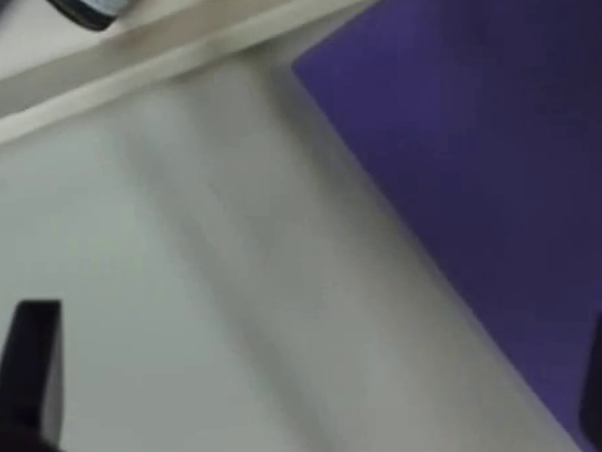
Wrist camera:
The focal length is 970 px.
Estimate how far point (122, 208) lies from point (530, 11) in the physical scene. In inches, please. Answer: About 4.8 inches
Point (560, 132) or point (594, 422): which one is farther away from the camera? Answer: Point (560, 132)
Which object, point (306, 49) or point (113, 375), has more distance to the camera? Answer: Point (113, 375)
If I'm looking through this camera, how far away is point (530, 11), in inches? Answer: About 10.2 inches
Compute the depth of point (391, 388) in camera coordinates. In inches, please. Answer: About 12.9 inches
how far away is point (122, 208) from the camera in this shot
In inches, please. Answer: About 11.1 inches
